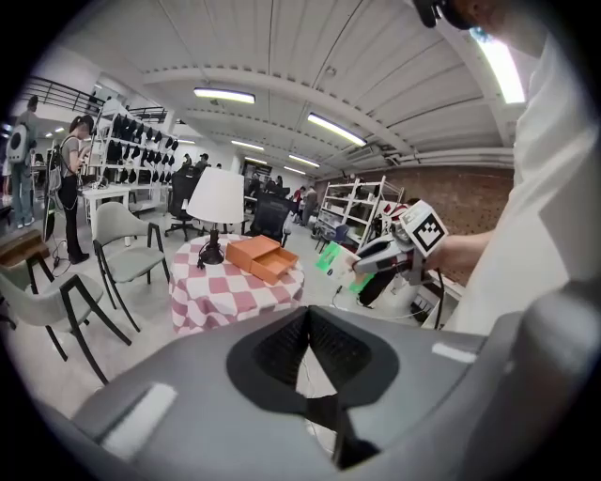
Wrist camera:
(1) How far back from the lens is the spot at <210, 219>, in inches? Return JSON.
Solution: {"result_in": 15.8}
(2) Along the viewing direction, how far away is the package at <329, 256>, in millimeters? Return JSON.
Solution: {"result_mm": 316}
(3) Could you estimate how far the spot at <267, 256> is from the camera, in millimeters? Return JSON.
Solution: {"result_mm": 712}
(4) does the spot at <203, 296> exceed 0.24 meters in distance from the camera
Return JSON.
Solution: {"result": true}
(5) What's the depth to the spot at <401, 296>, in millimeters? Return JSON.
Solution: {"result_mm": 1818}
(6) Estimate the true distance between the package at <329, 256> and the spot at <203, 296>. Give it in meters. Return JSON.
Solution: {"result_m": 0.387}
